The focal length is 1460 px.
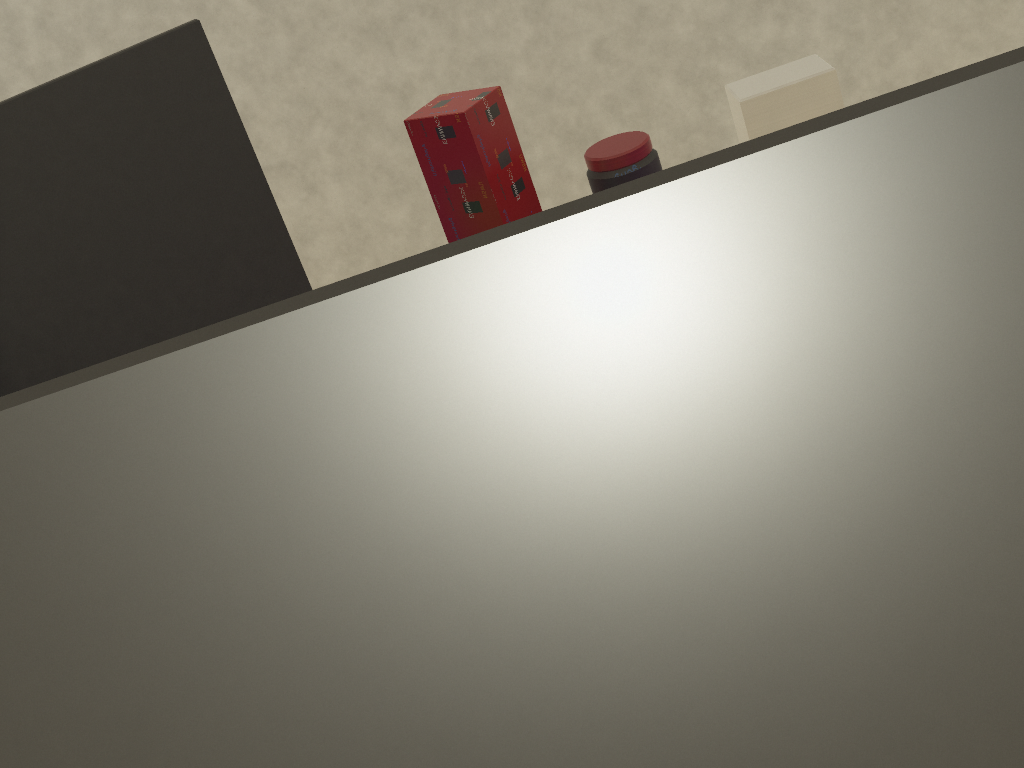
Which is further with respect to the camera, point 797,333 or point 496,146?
point 496,146

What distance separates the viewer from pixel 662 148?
360.3 centimetres

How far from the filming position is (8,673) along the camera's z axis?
771 mm

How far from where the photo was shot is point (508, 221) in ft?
4.62

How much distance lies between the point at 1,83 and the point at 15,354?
118.64 inches

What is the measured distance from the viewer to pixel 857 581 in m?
0.79

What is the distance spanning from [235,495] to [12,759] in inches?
8.09

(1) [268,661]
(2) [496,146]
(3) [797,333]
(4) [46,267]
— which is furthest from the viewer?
(2) [496,146]

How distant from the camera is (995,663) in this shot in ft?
2.71

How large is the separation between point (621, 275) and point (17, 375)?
482 mm

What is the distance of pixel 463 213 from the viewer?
1422 mm

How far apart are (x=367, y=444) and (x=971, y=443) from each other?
0.31 metres

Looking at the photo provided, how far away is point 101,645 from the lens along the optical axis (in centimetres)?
76.8

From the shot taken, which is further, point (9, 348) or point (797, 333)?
point (9, 348)

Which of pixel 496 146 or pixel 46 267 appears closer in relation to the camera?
pixel 46 267

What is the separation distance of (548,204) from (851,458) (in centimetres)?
299.3

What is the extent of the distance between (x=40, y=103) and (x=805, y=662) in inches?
23.51

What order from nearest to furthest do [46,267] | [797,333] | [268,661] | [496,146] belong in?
1. [797,333]
2. [268,661]
3. [46,267]
4. [496,146]

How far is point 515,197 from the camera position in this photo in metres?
1.42

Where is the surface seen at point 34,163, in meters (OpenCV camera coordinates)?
(-0.314, -0.145, 0.961)

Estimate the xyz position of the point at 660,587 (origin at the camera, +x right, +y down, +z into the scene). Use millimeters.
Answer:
(80, 109, 784)

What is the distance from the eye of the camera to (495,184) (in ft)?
4.57

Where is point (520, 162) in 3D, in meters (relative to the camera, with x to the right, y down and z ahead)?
(0.008, -0.216, 1.424)
